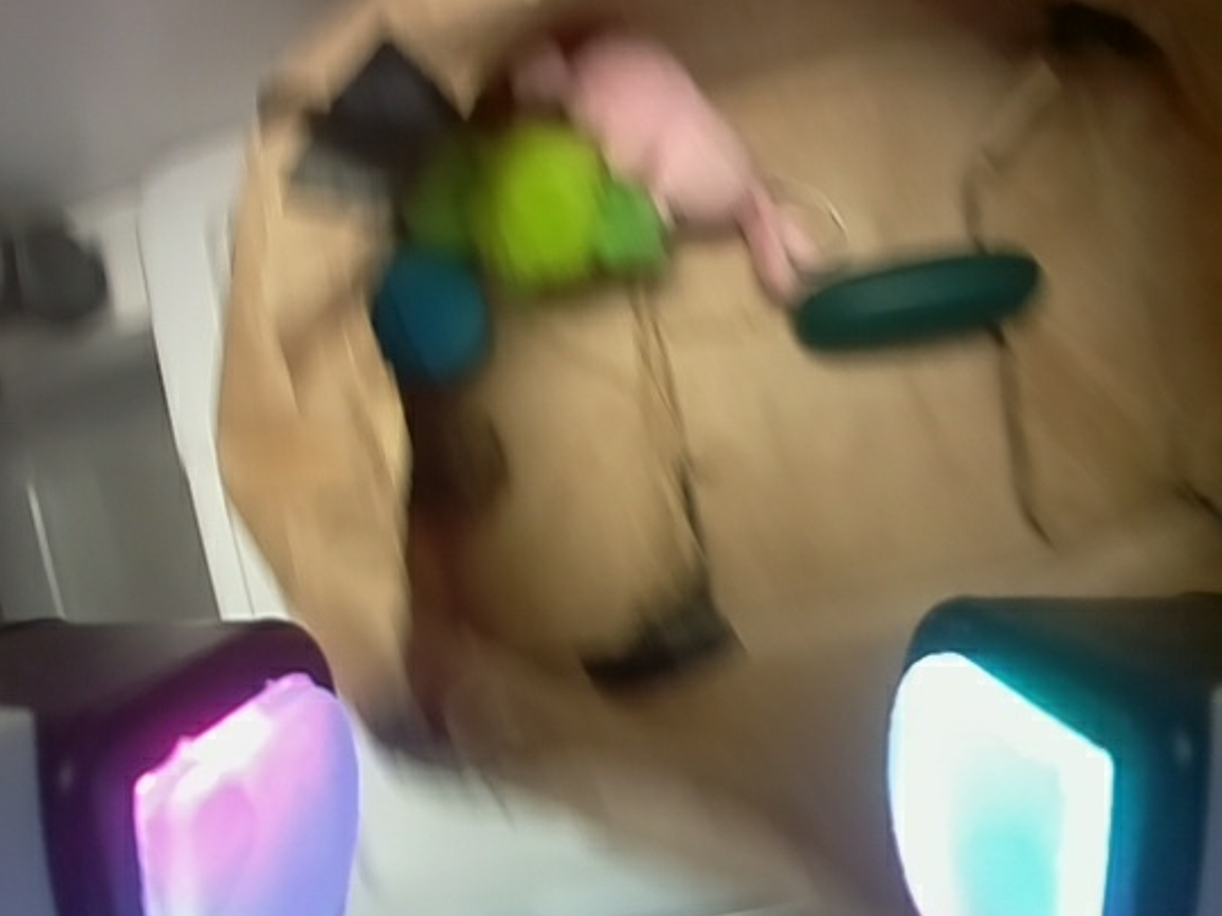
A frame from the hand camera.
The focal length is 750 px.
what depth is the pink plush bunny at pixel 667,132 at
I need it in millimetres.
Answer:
200 millimetres from the camera.
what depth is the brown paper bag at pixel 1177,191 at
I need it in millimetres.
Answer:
215 millimetres from the camera.
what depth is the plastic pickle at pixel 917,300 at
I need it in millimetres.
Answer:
208 millimetres from the camera.
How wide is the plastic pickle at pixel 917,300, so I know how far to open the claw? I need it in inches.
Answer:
I'd put it at 0.9 inches.
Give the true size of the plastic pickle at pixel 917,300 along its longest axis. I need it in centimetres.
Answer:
I make the plastic pickle at pixel 917,300 about 6.9 centimetres.
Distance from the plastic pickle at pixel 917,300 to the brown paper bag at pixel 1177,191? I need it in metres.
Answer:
That's roughly 0.095 metres.
